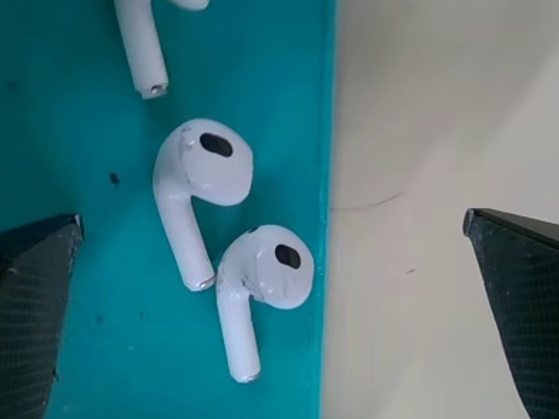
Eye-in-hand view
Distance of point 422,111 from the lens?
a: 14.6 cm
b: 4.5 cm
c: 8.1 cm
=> a
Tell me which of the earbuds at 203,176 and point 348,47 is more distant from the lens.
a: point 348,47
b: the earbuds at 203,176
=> a
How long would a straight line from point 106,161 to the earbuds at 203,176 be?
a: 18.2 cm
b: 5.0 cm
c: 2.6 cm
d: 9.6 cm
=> c
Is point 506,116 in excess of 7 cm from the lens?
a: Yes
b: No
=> a
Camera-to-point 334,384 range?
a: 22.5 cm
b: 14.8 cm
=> b
